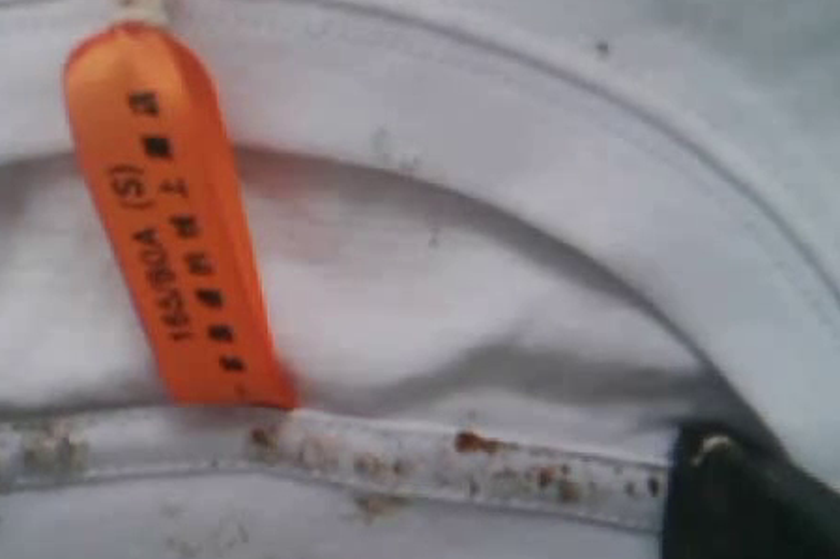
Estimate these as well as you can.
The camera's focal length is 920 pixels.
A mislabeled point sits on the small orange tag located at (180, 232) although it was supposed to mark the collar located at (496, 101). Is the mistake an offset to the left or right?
left
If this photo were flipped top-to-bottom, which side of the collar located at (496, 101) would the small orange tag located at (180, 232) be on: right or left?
left
